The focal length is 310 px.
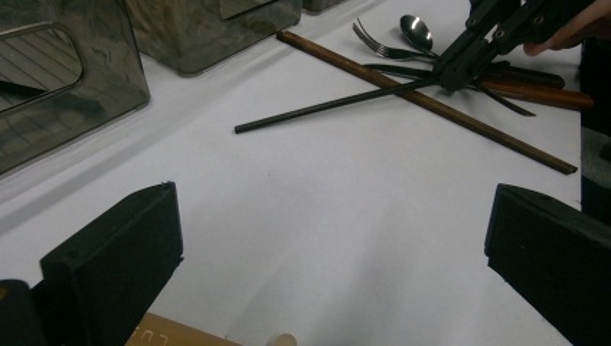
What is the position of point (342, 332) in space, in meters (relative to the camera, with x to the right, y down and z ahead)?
(0.015, 0.066, 0.130)

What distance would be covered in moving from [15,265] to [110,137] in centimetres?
8.0

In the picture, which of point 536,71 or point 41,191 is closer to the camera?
point 41,191

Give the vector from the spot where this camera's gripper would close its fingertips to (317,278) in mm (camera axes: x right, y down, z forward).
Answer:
(-4, 41, 30)

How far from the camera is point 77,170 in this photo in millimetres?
164

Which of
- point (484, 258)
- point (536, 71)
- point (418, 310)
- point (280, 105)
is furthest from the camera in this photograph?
point (536, 71)

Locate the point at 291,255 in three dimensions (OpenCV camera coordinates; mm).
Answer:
(-7, 39, 149)

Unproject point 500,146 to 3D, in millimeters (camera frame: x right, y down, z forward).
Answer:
(141, -19, 225)

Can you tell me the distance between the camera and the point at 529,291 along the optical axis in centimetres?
7.2

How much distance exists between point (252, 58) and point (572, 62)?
0.34m

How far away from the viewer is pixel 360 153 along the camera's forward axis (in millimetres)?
201

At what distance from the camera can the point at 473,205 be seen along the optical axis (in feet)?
0.61

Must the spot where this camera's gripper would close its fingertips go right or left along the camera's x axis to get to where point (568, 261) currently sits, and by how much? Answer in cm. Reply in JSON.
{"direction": "right", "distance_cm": 4.4}

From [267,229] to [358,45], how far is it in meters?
0.22

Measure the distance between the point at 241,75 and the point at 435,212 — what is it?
0.555 feet

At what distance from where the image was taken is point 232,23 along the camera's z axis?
23.5 centimetres

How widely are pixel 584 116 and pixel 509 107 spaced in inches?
3.59

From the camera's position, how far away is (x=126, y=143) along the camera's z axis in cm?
18.1

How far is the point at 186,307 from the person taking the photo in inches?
5.03

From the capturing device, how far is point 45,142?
162 mm

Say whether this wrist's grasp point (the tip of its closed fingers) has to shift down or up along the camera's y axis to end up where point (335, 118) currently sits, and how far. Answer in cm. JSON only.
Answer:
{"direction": "up", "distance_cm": 4.6}

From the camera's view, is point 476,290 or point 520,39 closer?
point 476,290

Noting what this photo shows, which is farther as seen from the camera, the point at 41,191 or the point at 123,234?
the point at 41,191

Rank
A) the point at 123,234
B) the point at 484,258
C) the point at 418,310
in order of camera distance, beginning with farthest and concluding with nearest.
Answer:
the point at 484,258 → the point at 418,310 → the point at 123,234

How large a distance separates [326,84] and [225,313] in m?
0.18

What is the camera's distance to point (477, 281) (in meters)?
0.15

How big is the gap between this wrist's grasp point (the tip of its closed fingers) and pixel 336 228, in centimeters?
5.3
